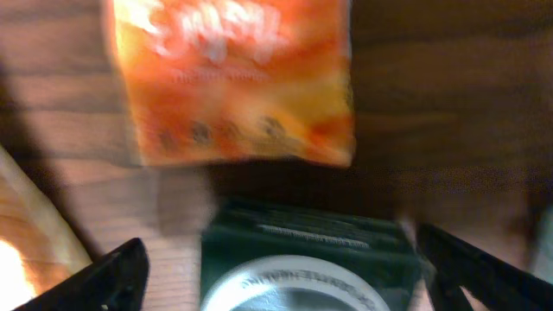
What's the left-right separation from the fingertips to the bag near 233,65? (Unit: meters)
left by 0.009 meters
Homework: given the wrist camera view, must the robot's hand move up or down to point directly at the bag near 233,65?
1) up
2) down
1
